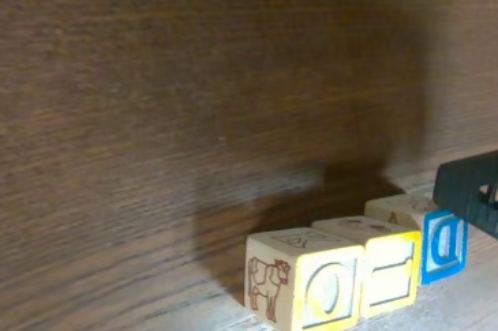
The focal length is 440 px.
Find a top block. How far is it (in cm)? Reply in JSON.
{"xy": [409, 210], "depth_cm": 17.8}
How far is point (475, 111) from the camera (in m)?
0.22
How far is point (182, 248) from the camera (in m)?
0.15
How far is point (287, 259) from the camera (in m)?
0.14
